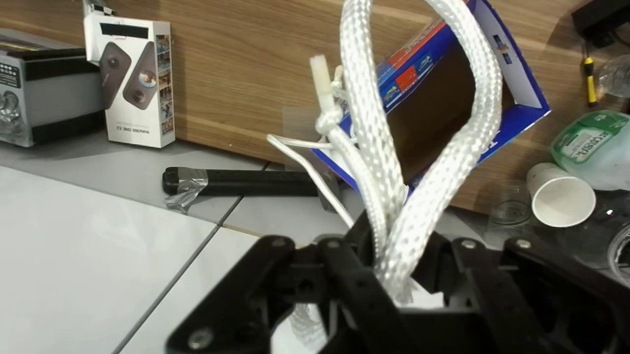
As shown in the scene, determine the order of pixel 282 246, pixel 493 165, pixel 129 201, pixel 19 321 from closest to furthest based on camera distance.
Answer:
pixel 282 246, pixel 19 321, pixel 129 201, pixel 493 165

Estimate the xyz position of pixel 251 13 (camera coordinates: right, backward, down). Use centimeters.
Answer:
(-11.6, -65.3, -30.0)

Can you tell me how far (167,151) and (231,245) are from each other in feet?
1.047

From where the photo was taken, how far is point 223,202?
0.615 meters

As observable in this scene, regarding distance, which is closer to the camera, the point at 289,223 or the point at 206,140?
the point at 289,223

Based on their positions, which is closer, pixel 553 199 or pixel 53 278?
pixel 53 278

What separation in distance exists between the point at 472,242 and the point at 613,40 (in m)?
0.660

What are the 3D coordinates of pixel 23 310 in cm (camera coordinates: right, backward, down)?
(-28.4, -35.2, 12.8)

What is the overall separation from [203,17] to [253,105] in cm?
18.1

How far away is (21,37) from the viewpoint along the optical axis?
688mm

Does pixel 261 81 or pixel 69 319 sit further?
pixel 261 81

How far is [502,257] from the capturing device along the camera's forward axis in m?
0.120

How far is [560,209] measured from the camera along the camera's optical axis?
622mm

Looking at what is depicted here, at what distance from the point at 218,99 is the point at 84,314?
0.468 m

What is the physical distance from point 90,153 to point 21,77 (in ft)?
0.538

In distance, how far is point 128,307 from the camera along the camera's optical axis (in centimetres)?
38.1

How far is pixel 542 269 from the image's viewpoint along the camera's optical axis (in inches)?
4.40

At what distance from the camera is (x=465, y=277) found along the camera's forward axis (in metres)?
0.100

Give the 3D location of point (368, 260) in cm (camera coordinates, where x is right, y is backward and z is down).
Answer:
(2.0, -13.6, 3.1)

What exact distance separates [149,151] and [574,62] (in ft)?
2.568

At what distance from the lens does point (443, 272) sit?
0.124 m

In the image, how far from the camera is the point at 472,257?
119mm

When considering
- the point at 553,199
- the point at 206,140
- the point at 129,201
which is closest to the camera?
the point at 129,201
